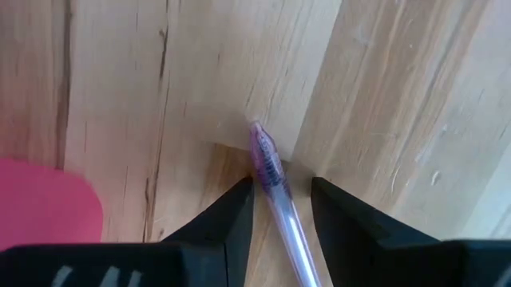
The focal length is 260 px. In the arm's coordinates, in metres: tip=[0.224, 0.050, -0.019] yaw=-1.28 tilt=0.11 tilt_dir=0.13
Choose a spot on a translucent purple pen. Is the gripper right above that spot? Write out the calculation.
Translucent purple pen: pixel (273, 175)
Spot straight below the gripper: (286, 187)
Gap right in the picture ~ -0.005 m
Gap up in the picture ~ 0.008 m
Picture right, in the arm's axes = (cos(yaw), sin(yaw)) = (cos(-1.28), sin(-1.28)) = (0.287, -0.958)
Picture up, in the arm's axes = (-sin(yaw), cos(yaw)) = (0.958, 0.287)
Move = gap right * picture right + gap up * picture up = -0.005 * (0.287, -0.958) + 0.008 * (0.958, 0.287) = (0.006, 0.007) m
New position = tip + move = (0.224, 0.050) + (0.006, 0.007) = (0.230, 0.057) m
Length of the move = sqrt(0.006**2 + 0.007**2) = 0.009 m
Lined up (within 0.02 m)? 0.009 < 0.02, so yes
